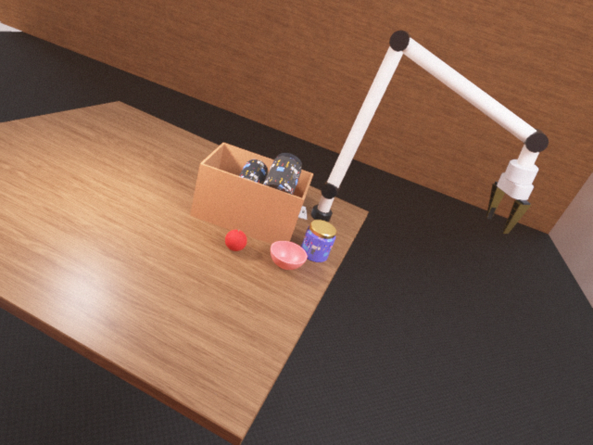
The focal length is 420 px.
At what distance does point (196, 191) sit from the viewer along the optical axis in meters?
1.174

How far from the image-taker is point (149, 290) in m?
0.918

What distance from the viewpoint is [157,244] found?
1062mm

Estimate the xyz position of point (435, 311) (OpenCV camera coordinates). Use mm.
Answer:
(877, 562, 2613)

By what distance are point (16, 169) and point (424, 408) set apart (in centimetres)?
187.8

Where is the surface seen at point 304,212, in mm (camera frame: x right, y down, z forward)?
(27, -34, 1437)

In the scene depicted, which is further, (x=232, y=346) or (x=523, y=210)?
(x=523, y=210)

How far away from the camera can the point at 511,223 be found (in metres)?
1.192

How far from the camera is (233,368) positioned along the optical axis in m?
0.809

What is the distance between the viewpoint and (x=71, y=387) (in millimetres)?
1530

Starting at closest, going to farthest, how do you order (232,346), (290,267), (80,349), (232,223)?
1. (80,349)
2. (232,346)
3. (290,267)
4. (232,223)

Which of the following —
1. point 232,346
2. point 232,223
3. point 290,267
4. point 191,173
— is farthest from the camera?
point 191,173

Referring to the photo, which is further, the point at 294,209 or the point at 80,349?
the point at 294,209

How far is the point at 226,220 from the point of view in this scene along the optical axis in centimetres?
120.2

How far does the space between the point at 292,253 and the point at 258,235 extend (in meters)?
0.115

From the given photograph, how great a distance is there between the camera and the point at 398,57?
3.770 feet

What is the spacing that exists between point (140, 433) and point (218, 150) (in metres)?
1.031

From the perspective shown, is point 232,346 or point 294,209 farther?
point 294,209

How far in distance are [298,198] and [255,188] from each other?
4.84 inches

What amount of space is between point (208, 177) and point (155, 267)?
29.6 cm

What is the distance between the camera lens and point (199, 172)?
114.6cm

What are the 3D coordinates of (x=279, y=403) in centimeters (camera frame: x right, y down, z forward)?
(-7.1, 75.3, 172.8)

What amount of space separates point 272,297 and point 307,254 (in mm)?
213
